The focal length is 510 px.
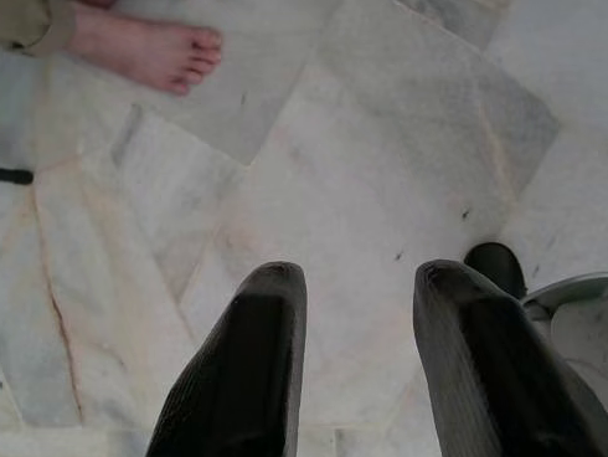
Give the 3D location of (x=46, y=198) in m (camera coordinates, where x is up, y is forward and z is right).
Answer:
(0.046, 0.782, -0.392)

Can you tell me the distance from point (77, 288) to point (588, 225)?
2.300ft

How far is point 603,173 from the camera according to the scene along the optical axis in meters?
0.574

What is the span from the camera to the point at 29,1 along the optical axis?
590 millimetres

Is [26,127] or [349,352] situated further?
[26,127]

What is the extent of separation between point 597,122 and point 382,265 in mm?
304

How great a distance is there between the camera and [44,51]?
25.89 inches

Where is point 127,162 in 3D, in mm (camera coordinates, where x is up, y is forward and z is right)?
(95, 737, -254)

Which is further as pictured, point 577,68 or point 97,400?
point 97,400

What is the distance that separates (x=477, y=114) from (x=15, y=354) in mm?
758

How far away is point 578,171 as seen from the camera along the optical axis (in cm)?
58.0

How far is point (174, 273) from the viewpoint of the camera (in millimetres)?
711

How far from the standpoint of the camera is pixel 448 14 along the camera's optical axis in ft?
2.043

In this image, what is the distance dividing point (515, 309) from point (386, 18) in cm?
63.8

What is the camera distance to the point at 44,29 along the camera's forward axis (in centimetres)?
62.1

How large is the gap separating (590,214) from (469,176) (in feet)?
0.475

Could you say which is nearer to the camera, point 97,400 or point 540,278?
point 540,278

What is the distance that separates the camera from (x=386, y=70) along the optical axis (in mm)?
639

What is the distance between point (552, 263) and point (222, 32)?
1.716 ft

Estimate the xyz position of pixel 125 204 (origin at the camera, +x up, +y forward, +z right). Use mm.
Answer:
(34, 736, -256)

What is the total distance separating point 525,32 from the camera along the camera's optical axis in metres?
0.600
